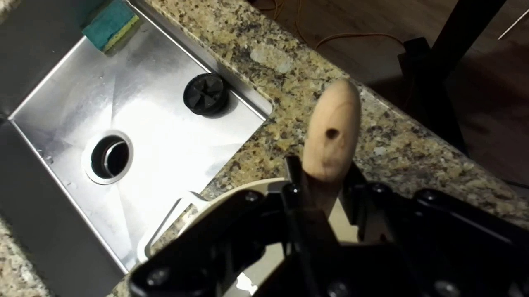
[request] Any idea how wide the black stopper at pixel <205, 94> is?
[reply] roughly 9 centimeters
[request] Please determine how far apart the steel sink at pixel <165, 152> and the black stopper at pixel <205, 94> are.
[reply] roughly 14 centimeters
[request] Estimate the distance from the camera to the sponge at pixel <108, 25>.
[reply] roughly 65 centimeters
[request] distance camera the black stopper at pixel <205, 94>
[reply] roughly 57 centimeters
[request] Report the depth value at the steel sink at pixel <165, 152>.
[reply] roughly 59 centimeters
